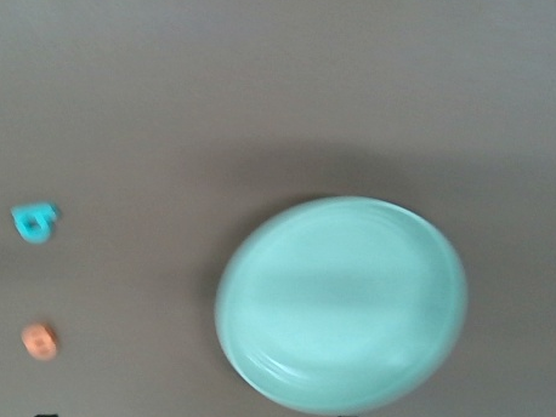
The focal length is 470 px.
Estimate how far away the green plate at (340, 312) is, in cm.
37.4
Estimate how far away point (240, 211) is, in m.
0.372
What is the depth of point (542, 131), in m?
0.356
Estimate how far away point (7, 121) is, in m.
0.339
